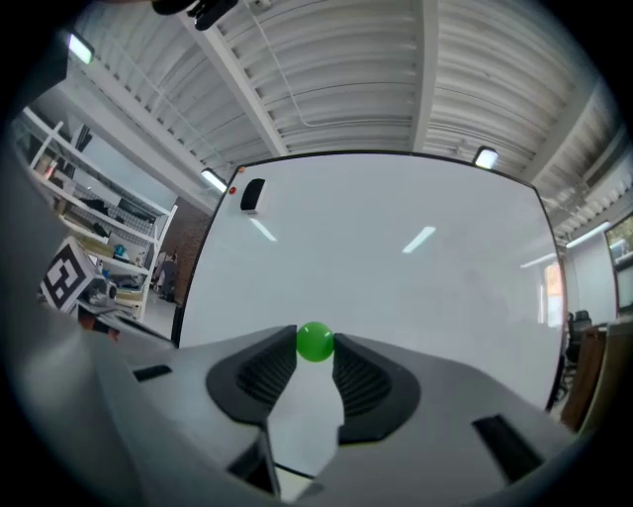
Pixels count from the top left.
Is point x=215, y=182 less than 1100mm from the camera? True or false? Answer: False
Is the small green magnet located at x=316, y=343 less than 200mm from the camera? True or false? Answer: True
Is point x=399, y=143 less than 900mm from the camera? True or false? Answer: False
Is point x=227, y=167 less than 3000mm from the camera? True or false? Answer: True
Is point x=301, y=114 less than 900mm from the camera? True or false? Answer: False
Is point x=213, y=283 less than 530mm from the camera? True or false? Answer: True
